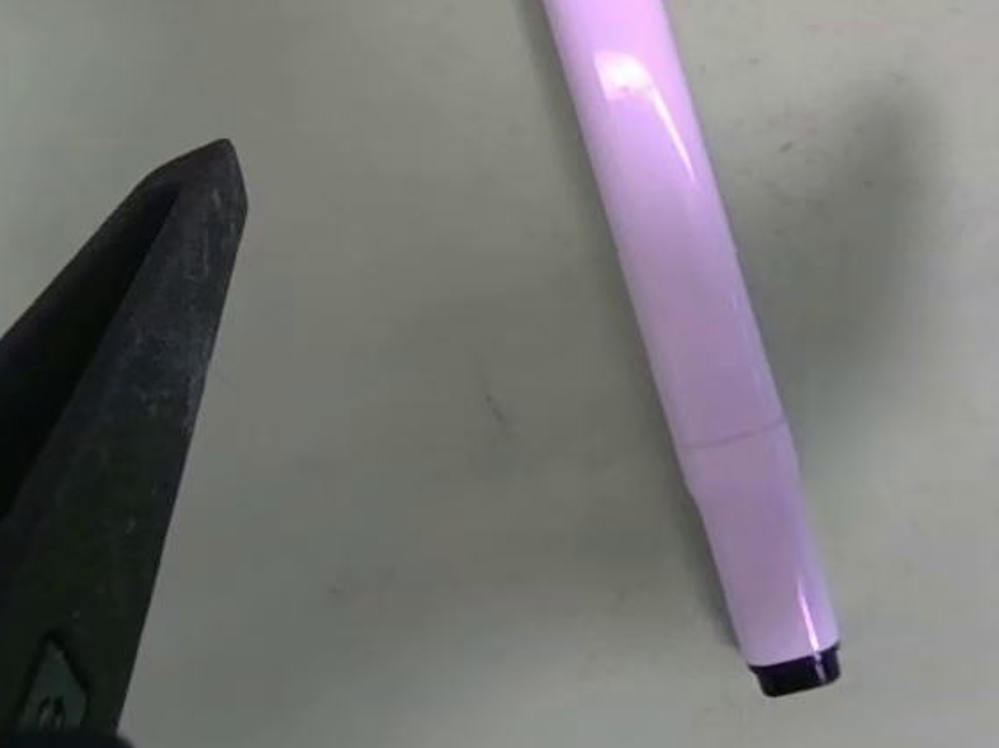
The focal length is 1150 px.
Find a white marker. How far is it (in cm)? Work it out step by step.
Pixel: (621, 102)
Edges: (592, 169), (703, 136)
Size in the image = √((703 − 592)² + (169 − 136)²) = 116 px
Physical size ≈ 1.6 cm
Depth = focal length × physical size ÷ size in the image = 1150 × 1.6 ÷ 116 = 15.9 cm
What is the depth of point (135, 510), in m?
0.091
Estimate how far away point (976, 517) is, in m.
0.165
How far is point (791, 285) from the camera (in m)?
0.167
